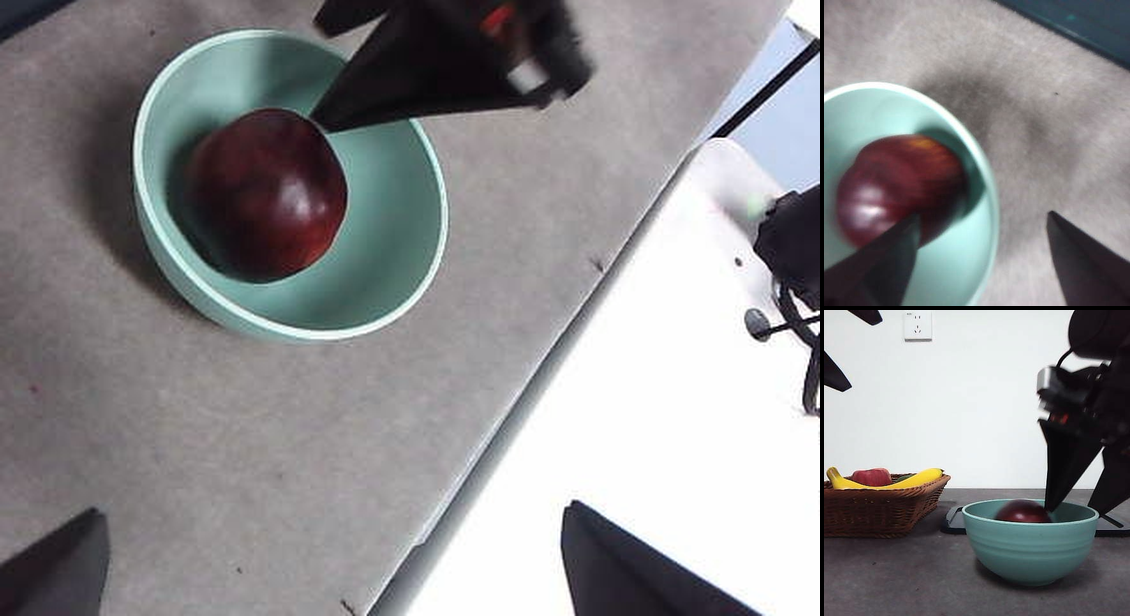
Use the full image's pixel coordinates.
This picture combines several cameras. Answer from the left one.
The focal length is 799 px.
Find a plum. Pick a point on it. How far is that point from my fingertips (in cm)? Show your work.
Where the fingertips would meet: pixel (343, 527), depth ≈ 12.3 cm
Plum: pixel (267, 195), depth ≈ 28.0 cm
Forward = object depth - fingertip depth = 28.0 - 12.3 = 15.7 cm
Right of the fingertips ≈ -2.6 cm
Down from the fingertips ≈ -7.8 cm
Straight-line distance = √(forward² + right² + down²) = √(15.7² + (-2.6)² + (-7.8)²) = 17.7 cm
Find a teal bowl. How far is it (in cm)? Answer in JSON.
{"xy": [386, 247], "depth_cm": 32.7}
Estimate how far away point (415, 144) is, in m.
0.319
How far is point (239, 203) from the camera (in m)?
0.281
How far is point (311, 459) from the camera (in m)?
0.318
